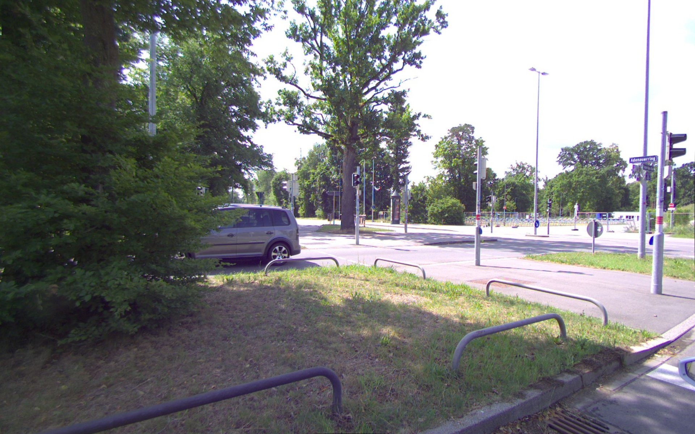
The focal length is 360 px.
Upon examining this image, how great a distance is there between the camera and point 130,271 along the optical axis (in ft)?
11.6

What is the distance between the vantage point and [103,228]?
3.63 meters

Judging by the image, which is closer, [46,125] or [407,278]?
[46,125]

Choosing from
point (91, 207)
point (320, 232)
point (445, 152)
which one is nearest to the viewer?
point (91, 207)

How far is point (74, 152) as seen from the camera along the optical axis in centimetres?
372

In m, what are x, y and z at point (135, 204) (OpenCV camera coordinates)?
(-2.11, -0.14, 3.52)

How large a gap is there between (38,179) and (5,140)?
755 mm

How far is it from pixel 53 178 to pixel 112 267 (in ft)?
4.12

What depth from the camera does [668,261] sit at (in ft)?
34.0

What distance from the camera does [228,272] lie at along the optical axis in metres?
7.76

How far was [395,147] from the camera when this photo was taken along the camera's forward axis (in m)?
69.8

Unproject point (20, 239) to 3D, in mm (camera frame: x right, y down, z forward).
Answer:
(-3168, 180, 3426)

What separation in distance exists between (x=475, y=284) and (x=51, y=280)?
6535mm

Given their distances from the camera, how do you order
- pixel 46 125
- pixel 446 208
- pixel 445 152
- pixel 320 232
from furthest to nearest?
pixel 445 152
pixel 446 208
pixel 320 232
pixel 46 125

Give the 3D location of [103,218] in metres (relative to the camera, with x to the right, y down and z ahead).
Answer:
(-2.29, -0.01, 3.31)

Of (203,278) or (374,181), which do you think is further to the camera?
(374,181)

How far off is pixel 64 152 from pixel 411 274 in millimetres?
6341

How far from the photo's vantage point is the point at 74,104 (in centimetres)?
354

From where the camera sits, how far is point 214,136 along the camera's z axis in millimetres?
29745

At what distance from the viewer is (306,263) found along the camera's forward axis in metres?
10.2

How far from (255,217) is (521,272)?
23.2 ft

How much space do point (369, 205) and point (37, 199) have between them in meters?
73.7

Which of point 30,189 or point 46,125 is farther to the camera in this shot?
point 46,125
